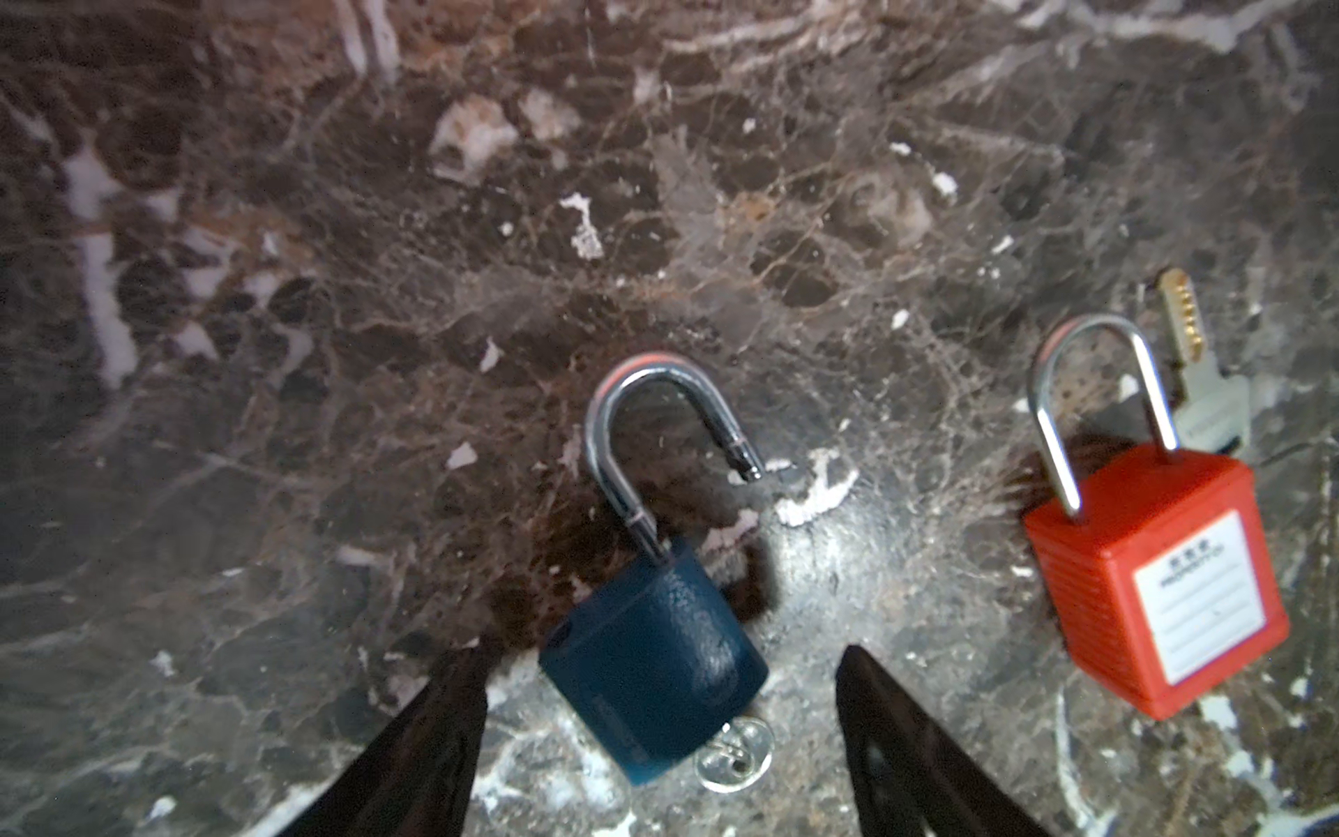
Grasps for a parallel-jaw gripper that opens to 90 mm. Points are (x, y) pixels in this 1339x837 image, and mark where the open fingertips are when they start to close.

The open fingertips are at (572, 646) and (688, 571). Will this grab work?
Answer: No

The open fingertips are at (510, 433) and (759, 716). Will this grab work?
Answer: Yes

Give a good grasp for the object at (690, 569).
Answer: [[505, 684], [730, 508]]

